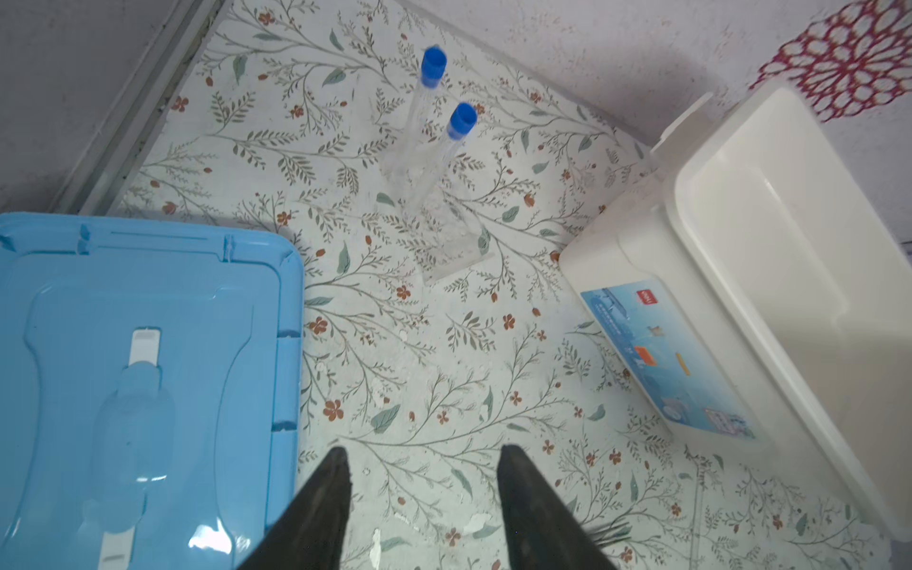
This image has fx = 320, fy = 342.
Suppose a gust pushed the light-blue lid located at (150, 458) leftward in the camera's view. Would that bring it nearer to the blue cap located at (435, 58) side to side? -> No
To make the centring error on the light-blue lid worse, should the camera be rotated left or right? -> Right
